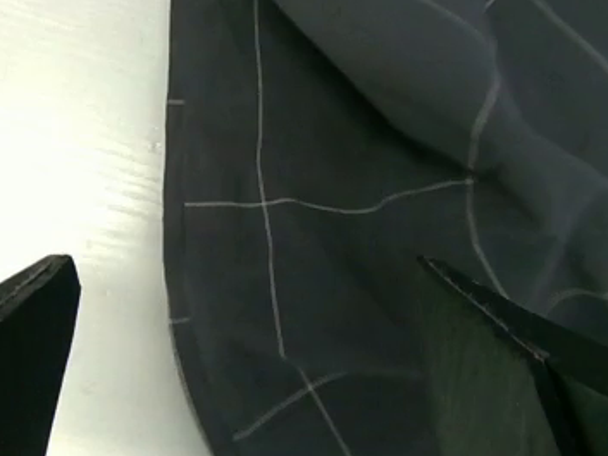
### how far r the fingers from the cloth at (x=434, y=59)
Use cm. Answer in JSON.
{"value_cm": 15.6}

